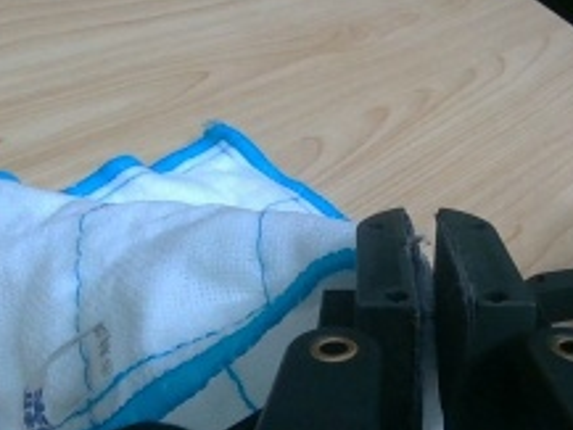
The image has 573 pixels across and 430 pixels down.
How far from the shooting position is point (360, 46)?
338 millimetres

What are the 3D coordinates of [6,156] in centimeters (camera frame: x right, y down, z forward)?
(-10.5, -2.2, 23.7)

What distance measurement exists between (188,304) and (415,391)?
82 mm

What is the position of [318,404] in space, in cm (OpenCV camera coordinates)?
(0.4, 2.1, 6.2)

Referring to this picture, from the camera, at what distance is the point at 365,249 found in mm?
95

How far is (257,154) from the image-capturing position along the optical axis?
0.253 meters

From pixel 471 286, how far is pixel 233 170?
177 mm

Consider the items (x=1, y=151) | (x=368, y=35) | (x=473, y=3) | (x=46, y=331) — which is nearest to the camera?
(x=46, y=331)

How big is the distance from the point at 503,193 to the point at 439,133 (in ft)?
0.156

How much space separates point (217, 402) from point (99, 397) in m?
0.036

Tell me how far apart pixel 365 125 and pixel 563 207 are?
11.0 centimetres

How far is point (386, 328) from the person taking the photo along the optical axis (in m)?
0.079

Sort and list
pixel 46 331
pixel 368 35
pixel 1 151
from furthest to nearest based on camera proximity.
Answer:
pixel 368 35 > pixel 1 151 > pixel 46 331

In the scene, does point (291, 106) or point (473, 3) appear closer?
point (291, 106)

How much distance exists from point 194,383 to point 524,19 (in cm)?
38.1

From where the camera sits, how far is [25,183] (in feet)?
0.751

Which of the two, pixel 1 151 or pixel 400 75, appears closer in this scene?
pixel 1 151

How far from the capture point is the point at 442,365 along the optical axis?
0.087 metres

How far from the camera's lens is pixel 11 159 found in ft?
0.773

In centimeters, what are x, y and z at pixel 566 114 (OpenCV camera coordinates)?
(17.2, -6.2, 33.4)

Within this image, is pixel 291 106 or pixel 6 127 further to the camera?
pixel 291 106

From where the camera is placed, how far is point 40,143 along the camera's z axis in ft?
0.799

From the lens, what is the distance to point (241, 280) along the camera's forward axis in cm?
14.9
